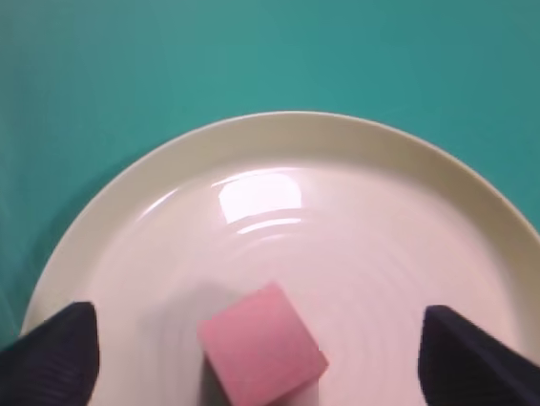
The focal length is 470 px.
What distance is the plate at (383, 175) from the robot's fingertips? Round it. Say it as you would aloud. eleven centimetres
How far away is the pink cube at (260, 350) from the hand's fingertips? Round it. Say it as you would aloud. three centimetres
